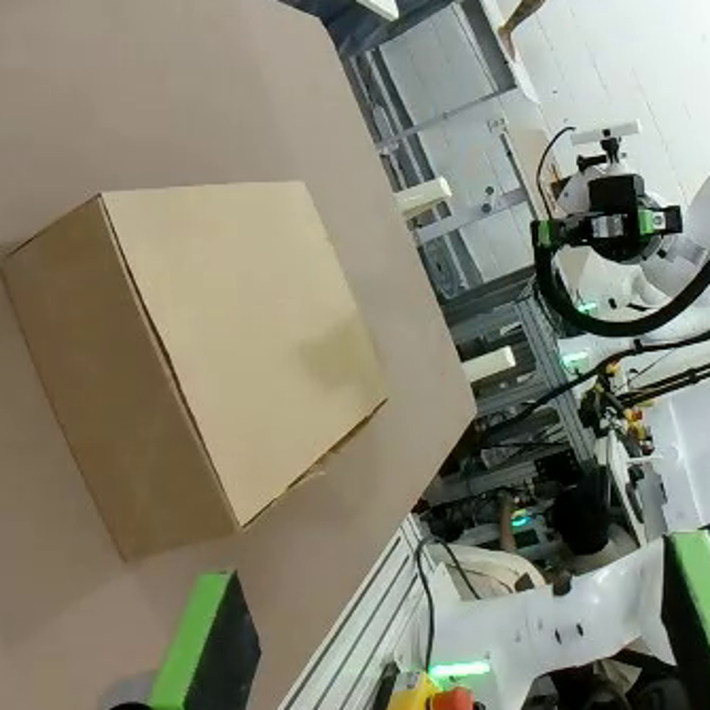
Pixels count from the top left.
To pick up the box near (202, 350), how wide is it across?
17.8 centimeters
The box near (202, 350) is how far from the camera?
38.4 centimeters
